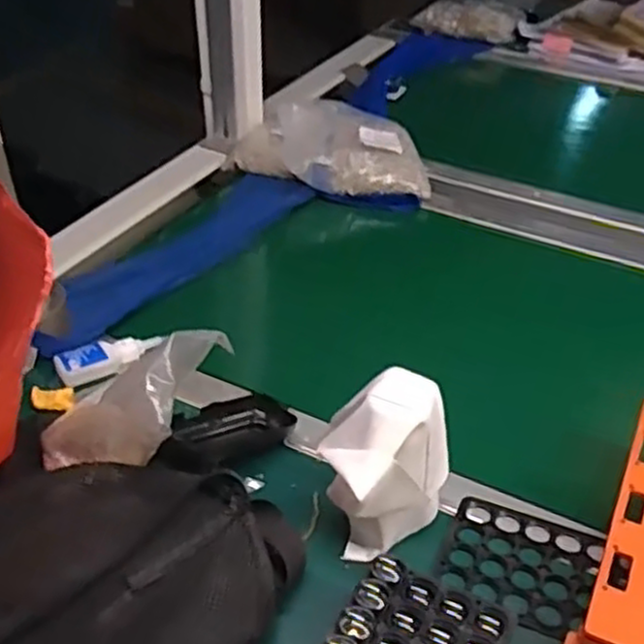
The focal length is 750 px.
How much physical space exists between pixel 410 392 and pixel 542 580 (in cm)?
17.1

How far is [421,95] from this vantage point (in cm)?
145.9

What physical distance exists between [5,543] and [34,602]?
0.050 m

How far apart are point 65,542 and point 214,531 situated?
0.103 meters

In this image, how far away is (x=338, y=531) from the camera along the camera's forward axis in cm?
56.1

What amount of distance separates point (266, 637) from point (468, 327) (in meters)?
0.520

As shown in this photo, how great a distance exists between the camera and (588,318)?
0.858m

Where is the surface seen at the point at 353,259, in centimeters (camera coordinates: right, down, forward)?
(3.8, -6.6, 97.0)

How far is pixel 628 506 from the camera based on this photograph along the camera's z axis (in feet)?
1.694

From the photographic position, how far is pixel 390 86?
127.1cm

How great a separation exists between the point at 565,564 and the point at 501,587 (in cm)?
5.7

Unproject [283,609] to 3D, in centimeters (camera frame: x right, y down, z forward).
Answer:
(-2.7, 20.3, 49.6)

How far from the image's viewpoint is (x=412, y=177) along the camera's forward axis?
0.990m

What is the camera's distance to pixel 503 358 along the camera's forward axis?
87.1cm

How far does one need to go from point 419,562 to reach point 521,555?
0.079 meters

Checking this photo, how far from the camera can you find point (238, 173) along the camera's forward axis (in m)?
1.077

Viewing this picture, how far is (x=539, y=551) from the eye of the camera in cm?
54.8

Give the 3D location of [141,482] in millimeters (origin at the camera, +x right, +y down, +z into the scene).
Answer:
(-137, 123, 550)
